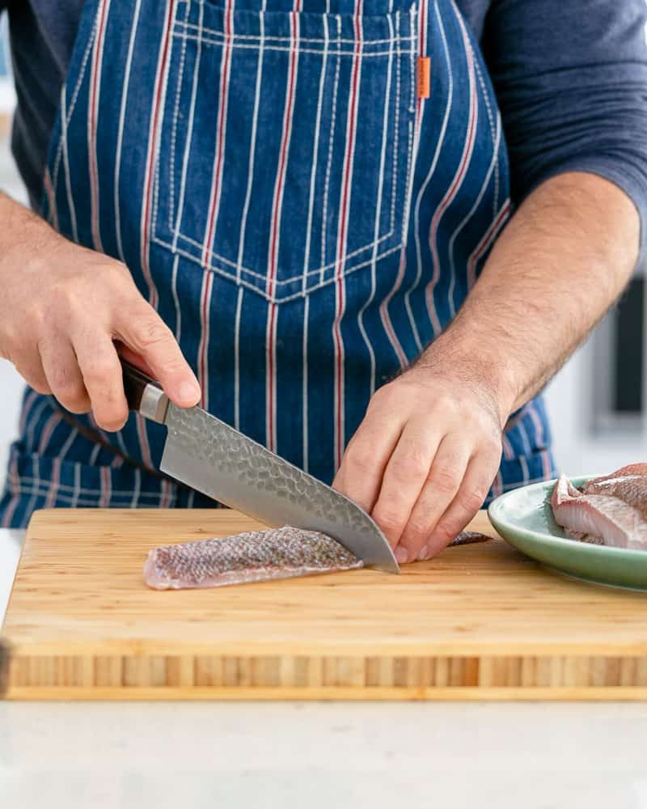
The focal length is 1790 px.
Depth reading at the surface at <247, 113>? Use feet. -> Approximately 4.6 ft.
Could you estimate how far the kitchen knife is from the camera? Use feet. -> Approximately 4.1 ft.
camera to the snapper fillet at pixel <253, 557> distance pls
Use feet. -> Approximately 3.8 ft.
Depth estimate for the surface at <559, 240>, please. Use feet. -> Approximately 4.5 ft.
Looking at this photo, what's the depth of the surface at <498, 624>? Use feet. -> Approximately 3.6 ft.
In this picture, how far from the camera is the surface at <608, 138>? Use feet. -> Approximately 4.8 ft.
